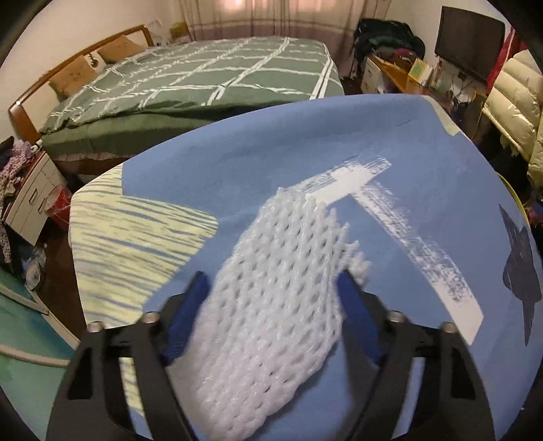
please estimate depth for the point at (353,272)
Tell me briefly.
Maybe 0.12 m.
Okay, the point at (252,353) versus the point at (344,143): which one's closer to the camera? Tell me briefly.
The point at (252,353), by the look of it.
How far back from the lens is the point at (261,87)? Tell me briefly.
I'd say 0.64 m.
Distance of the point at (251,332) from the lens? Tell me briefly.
Around 0.09 m.
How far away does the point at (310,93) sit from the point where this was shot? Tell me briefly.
0.62 m from the camera.
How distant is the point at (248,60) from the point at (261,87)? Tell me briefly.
It's about 0.49 m.
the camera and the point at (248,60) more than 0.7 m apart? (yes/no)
yes
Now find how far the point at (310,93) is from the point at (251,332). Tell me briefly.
0.76 m or so.
